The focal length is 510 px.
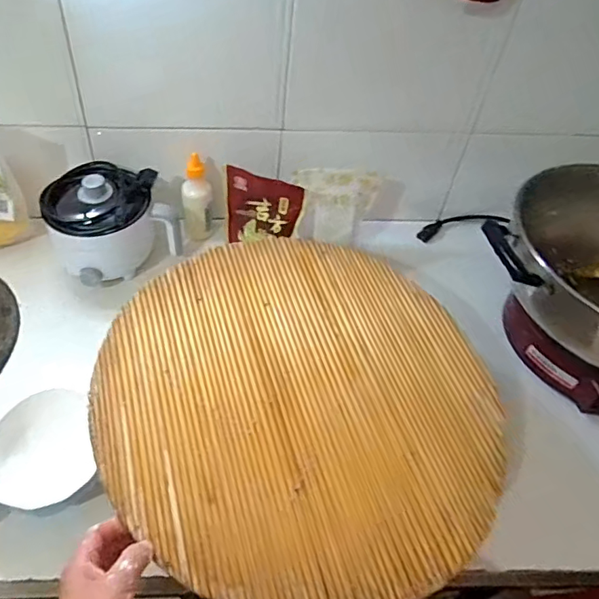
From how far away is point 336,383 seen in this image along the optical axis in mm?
611

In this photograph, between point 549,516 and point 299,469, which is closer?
point 299,469

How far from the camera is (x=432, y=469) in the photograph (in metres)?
0.56

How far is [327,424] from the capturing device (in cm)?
57.9

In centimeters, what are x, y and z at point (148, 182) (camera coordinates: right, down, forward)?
(-25.3, -19.6, 80.2)

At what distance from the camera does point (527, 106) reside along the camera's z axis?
0.84 m

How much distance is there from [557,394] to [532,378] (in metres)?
0.04

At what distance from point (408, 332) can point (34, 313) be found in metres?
0.57

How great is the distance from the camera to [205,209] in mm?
892

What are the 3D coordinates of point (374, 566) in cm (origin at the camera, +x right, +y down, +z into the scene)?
(6.1, 22.6, 50.0)

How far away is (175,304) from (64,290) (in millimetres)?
275

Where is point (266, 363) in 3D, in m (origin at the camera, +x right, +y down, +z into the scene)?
(-0.043, 0.070, 0.618)

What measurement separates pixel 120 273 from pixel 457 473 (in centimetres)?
58.1

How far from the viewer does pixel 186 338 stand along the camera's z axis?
0.63 meters

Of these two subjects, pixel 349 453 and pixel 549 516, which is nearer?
pixel 349 453

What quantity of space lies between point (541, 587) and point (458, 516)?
220mm

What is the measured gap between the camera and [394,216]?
1035mm

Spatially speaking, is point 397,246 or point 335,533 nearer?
point 335,533

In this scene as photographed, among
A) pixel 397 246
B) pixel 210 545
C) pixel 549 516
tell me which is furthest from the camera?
pixel 397 246

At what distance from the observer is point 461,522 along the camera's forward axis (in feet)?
1.74

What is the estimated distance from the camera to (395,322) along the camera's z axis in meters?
0.67

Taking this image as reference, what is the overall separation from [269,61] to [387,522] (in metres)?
0.63

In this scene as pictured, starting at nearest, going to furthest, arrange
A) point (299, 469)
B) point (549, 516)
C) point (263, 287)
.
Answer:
1. point (299, 469)
2. point (263, 287)
3. point (549, 516)
